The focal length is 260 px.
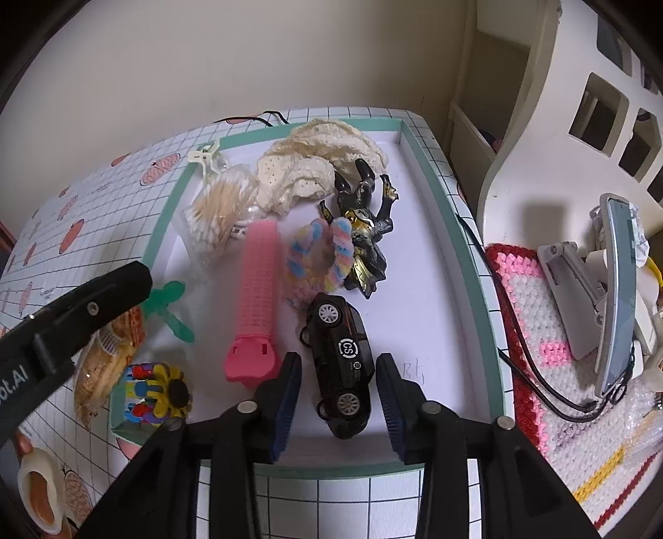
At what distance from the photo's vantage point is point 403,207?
0.197m

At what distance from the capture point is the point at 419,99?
0.336 metres

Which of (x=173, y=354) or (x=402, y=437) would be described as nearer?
(x=402, y=437)

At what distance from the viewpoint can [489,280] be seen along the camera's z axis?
0.170 m

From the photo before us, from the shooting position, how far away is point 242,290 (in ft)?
0.456

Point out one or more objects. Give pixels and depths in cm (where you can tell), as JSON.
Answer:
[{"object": "cream knit cloth", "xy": [315, 166], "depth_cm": 16.1}, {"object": "black toy car", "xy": [342, 365], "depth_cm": 10.0}, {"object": "pink ridged roller", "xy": [257, 299], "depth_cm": 13.5}, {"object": "pastel fuzzy ring", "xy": [321, 253]}, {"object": "tape roll", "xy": [39, 494]}]

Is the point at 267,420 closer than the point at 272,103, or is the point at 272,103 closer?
the point at 267,420

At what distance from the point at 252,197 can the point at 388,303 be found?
129mm

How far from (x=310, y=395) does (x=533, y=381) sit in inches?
6.28

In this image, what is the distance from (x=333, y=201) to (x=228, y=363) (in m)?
0.145

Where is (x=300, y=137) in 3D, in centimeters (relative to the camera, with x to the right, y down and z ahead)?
(-2.8, -12.3, 17.5)

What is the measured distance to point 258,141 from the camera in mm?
234

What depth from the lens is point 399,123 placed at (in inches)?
8.75

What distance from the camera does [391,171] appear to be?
21.9cm

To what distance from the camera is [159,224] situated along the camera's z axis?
6.83 inches

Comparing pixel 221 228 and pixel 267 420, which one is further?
pixel 221 228

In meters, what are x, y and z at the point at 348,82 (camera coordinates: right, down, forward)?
(0.021, -0.355, 0.322)

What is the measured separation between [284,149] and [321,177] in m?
0.060
